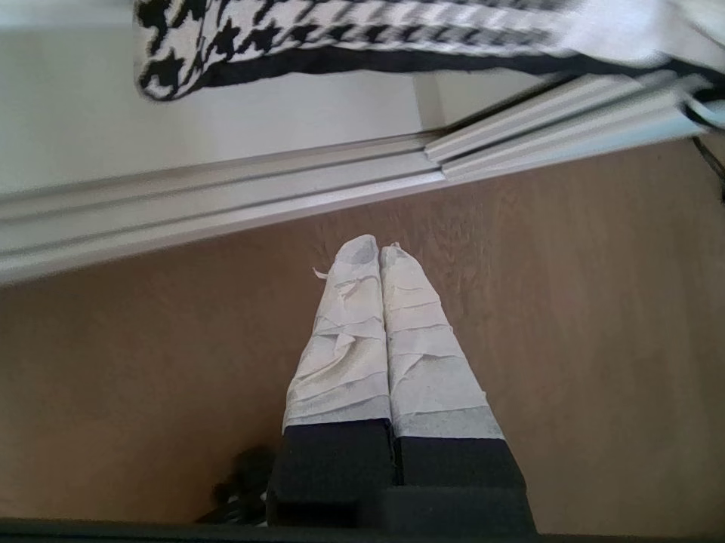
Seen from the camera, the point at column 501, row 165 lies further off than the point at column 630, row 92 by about 219 mm.
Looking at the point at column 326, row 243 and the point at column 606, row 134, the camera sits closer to the point at column 606, row 134.
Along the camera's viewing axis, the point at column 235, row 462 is 714 mm out.
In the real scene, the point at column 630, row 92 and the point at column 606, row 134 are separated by 71 mm, point to point.
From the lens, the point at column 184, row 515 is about 668 mm away.
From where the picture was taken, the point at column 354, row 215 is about 850 mm away.
